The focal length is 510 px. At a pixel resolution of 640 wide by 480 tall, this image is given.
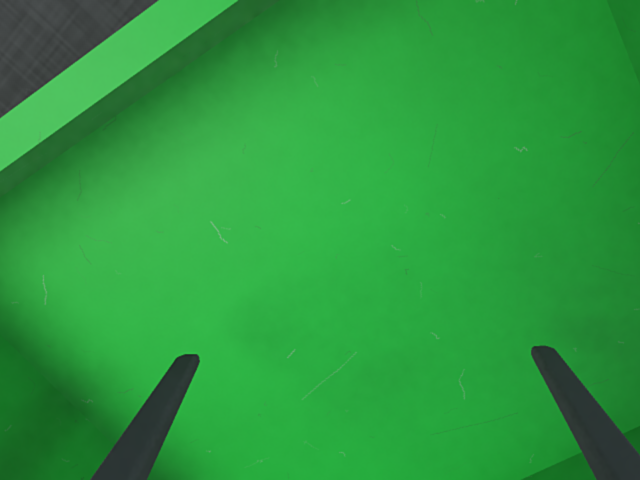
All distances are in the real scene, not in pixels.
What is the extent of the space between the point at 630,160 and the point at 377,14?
7.9 centimetres

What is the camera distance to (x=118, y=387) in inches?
6.67

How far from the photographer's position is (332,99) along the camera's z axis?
133 millimetres

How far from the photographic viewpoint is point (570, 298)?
5.98 inches

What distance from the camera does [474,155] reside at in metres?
0.137

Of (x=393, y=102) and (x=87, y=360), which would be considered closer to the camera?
(x=393, y=102)

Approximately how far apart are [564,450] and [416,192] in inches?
4.28

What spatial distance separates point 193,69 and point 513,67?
81mm

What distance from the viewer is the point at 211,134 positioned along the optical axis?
138 millimetres

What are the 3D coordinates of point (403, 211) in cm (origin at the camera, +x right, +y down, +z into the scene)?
(2.4, -0.8, 14.4)

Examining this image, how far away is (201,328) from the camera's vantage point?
0.526ft

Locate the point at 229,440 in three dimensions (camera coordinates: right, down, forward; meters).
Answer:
(-0.031, 0.068, 0.176)

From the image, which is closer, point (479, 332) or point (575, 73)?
point (575, 73)

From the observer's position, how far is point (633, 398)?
0.165 meters

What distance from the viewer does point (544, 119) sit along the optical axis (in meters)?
0.133

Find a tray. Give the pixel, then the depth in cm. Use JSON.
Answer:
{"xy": [367, 244], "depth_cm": 14.8}

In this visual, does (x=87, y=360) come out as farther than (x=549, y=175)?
Yes

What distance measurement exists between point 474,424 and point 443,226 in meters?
0.073
